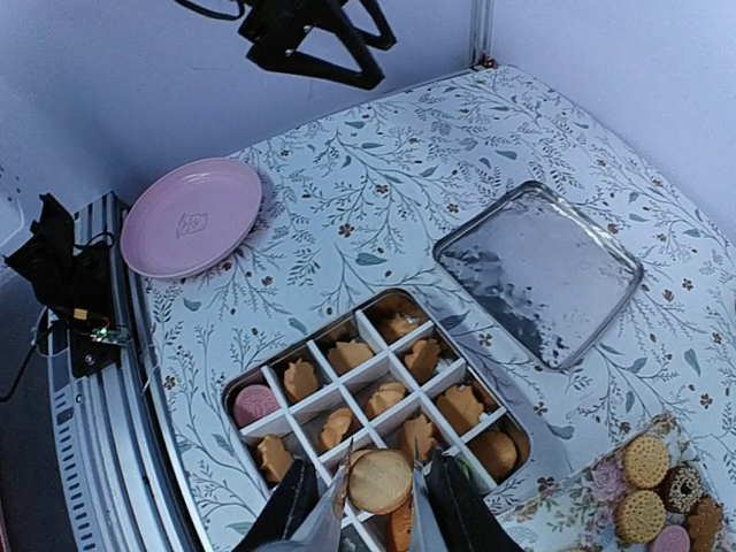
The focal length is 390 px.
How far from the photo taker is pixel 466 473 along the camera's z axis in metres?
0.250

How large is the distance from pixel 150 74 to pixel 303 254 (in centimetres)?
35.9

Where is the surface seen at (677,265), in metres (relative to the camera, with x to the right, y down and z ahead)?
(0.372, -0.010, 0.372)

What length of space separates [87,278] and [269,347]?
0.797 feet

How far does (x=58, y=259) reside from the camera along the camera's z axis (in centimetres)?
31.7

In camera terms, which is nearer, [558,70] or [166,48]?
[166,48]

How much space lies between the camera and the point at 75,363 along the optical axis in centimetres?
35.5

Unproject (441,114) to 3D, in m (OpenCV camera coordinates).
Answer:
(0.109, -0.243, 0.558)

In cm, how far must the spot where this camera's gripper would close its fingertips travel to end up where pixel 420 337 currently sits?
22.3

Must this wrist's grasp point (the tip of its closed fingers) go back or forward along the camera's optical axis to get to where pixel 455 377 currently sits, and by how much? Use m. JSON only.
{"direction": "forward", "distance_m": 0.205}

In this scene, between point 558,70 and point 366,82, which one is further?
point 558,70

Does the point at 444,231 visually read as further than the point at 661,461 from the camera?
Yes

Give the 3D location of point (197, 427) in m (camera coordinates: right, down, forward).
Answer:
(-0.160, 0.143, 0.323)

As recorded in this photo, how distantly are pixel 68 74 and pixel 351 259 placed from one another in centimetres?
47.2

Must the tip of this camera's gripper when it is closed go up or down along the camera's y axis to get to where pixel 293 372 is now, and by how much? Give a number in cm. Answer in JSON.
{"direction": "down", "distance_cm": 2.7}

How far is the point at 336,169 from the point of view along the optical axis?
50.1cm

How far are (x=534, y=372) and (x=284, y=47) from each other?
1.079 ft

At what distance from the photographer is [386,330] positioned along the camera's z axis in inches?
13.64

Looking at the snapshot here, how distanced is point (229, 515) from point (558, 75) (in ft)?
2.513

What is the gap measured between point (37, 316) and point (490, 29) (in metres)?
0.909

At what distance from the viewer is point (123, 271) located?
1.451ft

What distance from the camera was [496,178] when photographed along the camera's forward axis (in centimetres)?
47.0

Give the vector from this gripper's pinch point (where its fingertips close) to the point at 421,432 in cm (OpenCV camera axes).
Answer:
(3.8, 6.8, 18.4)

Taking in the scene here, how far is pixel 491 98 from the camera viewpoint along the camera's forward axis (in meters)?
0.578

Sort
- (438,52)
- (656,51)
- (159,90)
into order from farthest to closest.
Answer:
(438,52), (159,90), (656,51)

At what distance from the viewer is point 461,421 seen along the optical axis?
295 mm

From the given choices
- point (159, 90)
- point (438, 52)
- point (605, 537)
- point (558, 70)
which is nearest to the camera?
point (605, 537)
